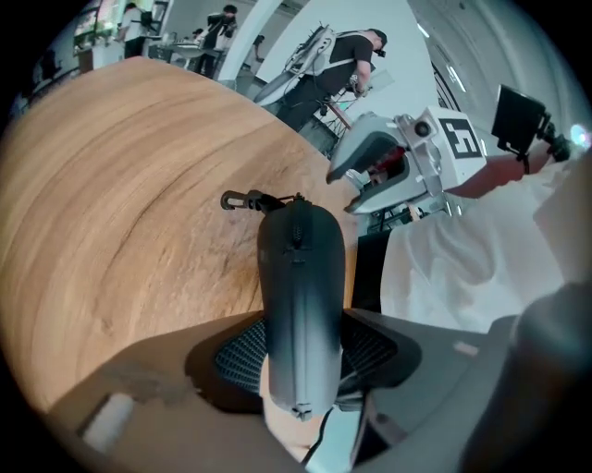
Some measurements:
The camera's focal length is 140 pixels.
Q1. closest to cam between the point at [320, 118] and the point at [197, 316]? Reply in plain English.
A1. Going with the point at [197, 316].

Q2. From where this photo was taken, how far away is the point at [225, 306]? Reply in plain English.
A2. I'd estimate 4.5 in.

Q3. How far apart, point to point, are the point at [305, 171] and the point at [197, 316]? Reply in plain English.
A3. Estimated: 11.1 in.

